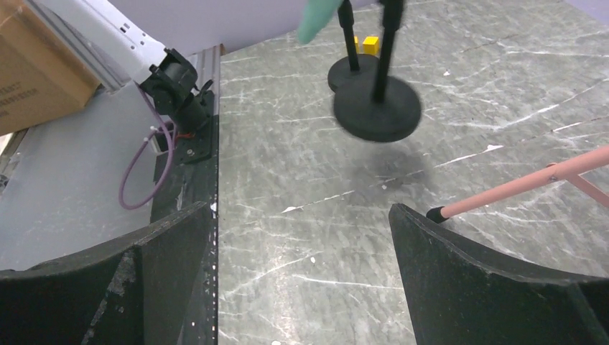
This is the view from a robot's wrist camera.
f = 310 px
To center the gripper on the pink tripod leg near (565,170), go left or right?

Right, I think.

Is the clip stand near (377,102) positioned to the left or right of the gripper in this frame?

I'm going with right.

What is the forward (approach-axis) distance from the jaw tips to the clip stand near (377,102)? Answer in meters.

About 0.236 m, forward only.

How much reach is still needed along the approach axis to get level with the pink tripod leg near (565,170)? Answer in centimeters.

That'd be 7.9 cm.

